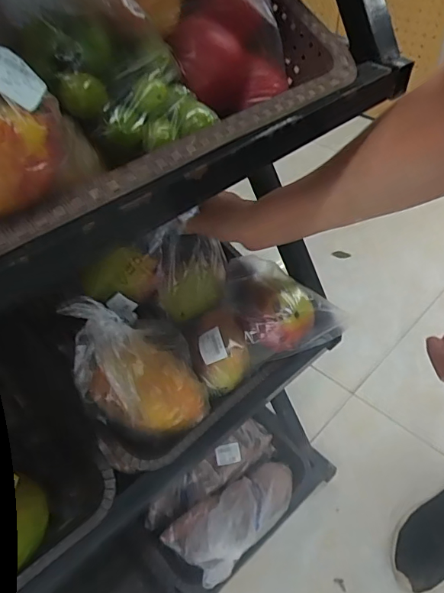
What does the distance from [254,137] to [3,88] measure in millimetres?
149

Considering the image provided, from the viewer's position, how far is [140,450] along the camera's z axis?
1.790 feet

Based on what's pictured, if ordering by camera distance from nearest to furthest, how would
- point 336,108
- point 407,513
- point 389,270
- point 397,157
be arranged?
point 336,108
point 397,157
point 407,513
point 389,270

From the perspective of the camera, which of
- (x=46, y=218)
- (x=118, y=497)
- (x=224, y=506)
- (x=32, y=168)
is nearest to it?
(x=32, y=168)

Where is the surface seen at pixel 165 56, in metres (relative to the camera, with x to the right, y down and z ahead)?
(-0.036, -0.153, 0.303)

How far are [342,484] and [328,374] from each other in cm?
22.6

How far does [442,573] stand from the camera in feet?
2.36

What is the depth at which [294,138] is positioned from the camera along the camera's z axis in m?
0.33

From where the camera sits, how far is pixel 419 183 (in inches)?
15.97

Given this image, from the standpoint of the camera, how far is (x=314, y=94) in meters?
0.33

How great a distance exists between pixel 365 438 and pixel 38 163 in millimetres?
836

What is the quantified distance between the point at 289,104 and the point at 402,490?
732mm

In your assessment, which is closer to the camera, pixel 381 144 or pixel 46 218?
pixel 46 218

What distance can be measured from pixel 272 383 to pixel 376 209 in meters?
0.24

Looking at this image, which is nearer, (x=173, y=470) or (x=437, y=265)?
(x=173, y=470)

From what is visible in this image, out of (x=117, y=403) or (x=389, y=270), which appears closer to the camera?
(x=117, y=403)

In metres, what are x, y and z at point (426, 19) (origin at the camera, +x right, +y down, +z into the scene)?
(0.629, -0.852, 1.466)

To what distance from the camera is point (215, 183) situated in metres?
0.29

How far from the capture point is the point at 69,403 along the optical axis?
1.840 ft

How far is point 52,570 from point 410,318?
3.315 feet

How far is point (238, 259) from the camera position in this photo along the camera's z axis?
63.9 centimetres

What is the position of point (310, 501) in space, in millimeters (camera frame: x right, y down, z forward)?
(151, 352, 817)

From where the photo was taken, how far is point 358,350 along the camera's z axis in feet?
3.33
